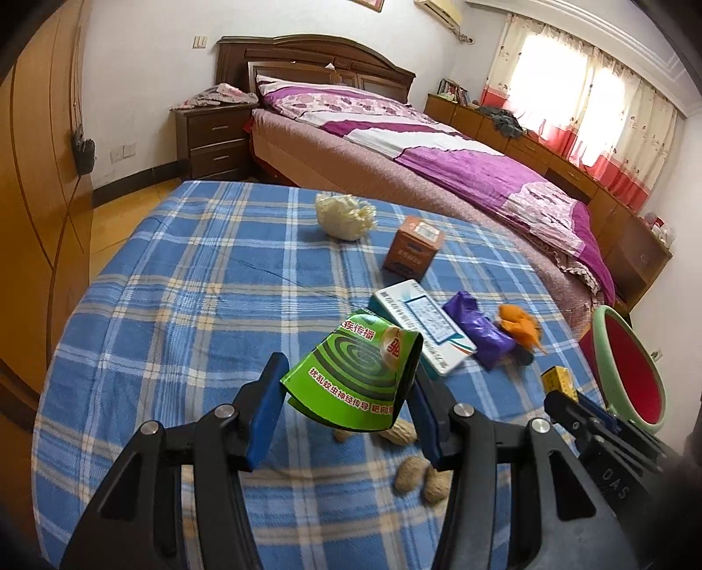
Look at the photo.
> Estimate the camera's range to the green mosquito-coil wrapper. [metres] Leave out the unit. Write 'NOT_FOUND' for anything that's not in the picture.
0.106
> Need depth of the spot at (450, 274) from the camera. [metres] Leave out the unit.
0.303
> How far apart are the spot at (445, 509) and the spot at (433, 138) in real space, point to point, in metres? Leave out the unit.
1.610
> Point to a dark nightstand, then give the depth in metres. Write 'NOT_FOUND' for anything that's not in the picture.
(211, 140), 1.219 meters
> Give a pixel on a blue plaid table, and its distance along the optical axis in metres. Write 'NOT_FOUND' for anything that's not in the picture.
(184, 298), 0.197 meters
